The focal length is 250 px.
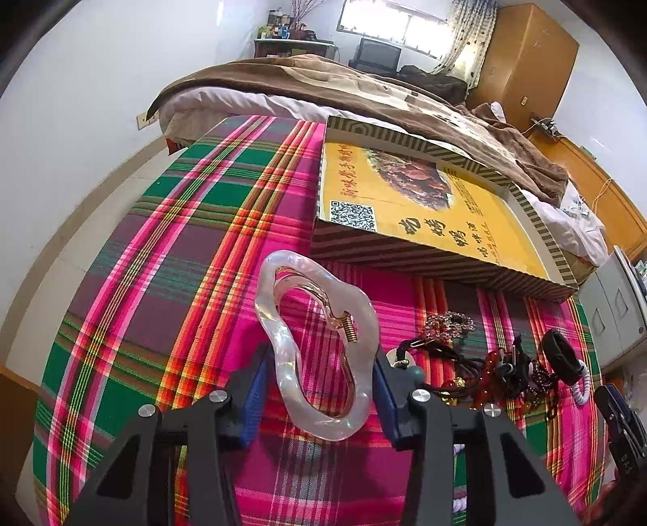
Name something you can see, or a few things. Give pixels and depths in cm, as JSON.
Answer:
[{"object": "shallow yellow-lined box", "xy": [425, 206], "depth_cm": 23.1}, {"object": "tabletop", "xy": [162, 251], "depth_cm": 15.2}]

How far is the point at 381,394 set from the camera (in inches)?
3.47

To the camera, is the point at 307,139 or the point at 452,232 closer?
the point at 452,232

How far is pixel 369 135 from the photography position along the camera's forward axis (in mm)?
292

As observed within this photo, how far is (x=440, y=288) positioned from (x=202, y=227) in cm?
18.8

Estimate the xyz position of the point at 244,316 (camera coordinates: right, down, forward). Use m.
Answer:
(-0.044, 0.019, 0.137)

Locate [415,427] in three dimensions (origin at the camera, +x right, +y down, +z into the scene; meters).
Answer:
(0.031, 0.046, 0.066)

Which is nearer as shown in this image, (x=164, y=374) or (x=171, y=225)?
(x=164, y=374)

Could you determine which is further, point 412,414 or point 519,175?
point 519,175

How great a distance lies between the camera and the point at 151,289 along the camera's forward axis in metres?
0.134

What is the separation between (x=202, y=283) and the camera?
5.69 inches

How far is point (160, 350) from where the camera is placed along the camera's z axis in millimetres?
114

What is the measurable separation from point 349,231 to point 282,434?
0.118 m

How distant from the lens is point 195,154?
0.232 m

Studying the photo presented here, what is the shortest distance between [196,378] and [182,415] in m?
0.049

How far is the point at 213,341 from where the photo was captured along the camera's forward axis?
125 mm

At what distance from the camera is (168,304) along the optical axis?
13.1cm

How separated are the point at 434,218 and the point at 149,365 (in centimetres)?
26.1
